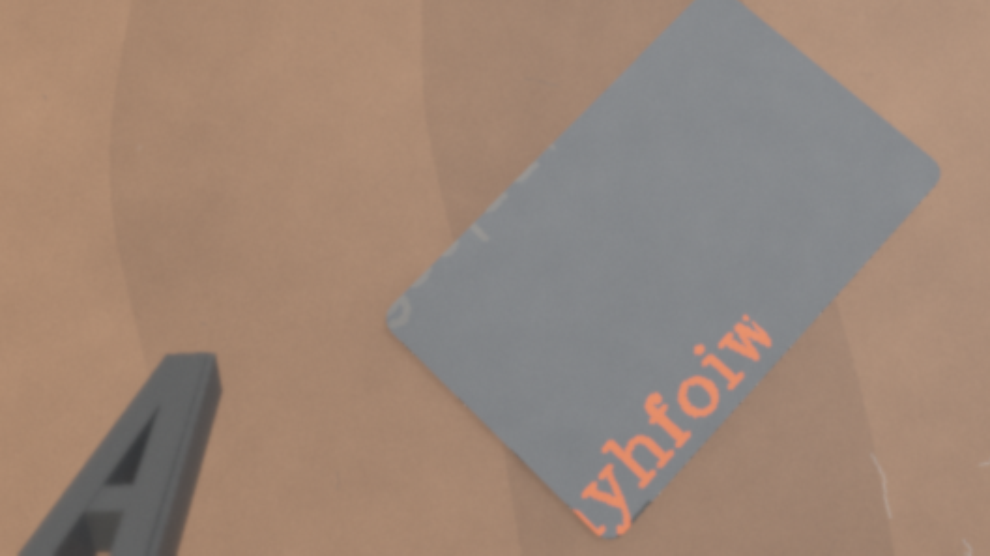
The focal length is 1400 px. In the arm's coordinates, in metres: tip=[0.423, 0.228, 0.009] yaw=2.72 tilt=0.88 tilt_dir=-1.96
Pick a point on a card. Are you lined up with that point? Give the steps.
Card: pixel (661, 257)
Going straight down, the gripper lands at: (681, 464)
Error right in the picture: about -0.002 m
Error up in the picture: about 0.035 m
Picture right, in the arm's axes = (cos(yaw), sin(yaw)) = (cos(2.72), sin(2.72)) = (-0.912, 0.409)
Picture up, in the arm's axes = (-sin(yaw), cos(yaw)) = (-0.409, -0.912)
Move = error right * picture right + error up * picture up = -0.002 * (-0.912, 0.409) + 0.035 * (-0.409, -0.912) = (-0.012, -0.033) m
New position = tip + move = (0.423, 0.228) + (-0.012, -0.033) = (0.411, 0.195) m
Distance to move = sqrt((-0.012)^2 + (-0.033)^2) = 0.035 m
Lined up (within 0.02 m)? 0.035 >= 0.02, so no
